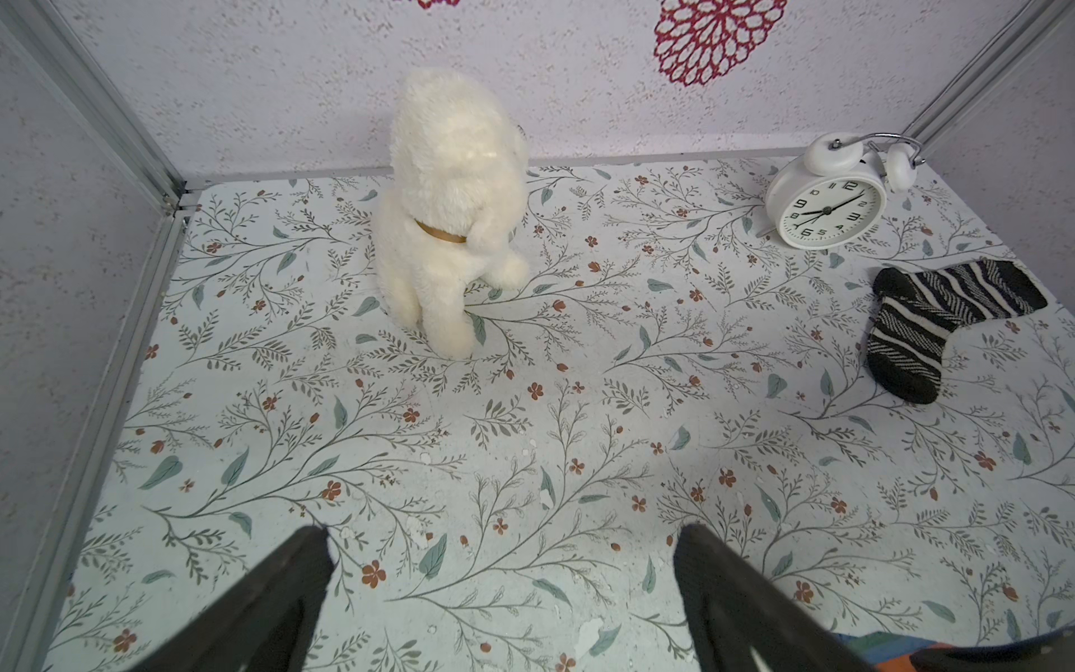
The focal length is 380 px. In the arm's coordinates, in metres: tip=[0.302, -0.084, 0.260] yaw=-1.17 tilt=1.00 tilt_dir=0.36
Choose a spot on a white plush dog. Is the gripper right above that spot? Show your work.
White plush dog: pixel (453, 204)
Spot straight below the gripper: (491, 561)
Gap right in the picture: about -0.035 m
Gap up in the picture: about 0.207 m
Picture right, in the arm's axes = (cos(yaw), sin(yaw)) = (cos(-1.17), sin(-1.17)) = (0.390, -0.921)
Picture up, in the arm's axes = (-sin(yaw), cos(yaw)) = (0.921, 0.390)
Move = gap right * picture right + gap up * picture up = -0.035 * (0.390, -0.921) + 0.207 * (0.921, 0.390) = (0.177, 0.113) m
Target = tip + move = (0.302, -0.084) + (0.177, 0.113) = (0.479, 0.029) m
Length of the move = sqrt(0.177^2 + 0.113^2) = 0.210 m
Lined up (within 0.02 m)? 0.210 >= 0.02, so no
